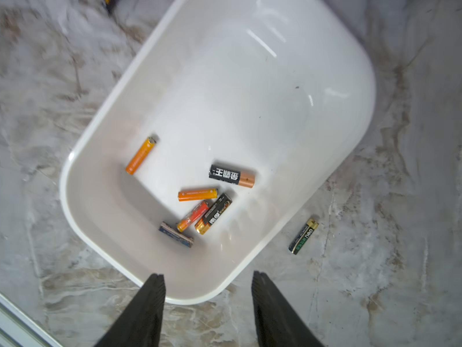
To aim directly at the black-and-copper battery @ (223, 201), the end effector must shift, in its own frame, down.
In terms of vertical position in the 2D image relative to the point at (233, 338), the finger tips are further up.
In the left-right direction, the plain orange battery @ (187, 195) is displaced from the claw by 2.6 cm left.
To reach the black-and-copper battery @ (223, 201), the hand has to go right.
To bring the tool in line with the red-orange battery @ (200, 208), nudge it left.
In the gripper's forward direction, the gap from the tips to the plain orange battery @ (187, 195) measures 11.8 cm.
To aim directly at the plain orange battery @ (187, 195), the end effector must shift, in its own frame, down.
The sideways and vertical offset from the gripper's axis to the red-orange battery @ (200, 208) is 1.1 cm left and 4.2 cm down.
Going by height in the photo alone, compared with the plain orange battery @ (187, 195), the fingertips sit lower.
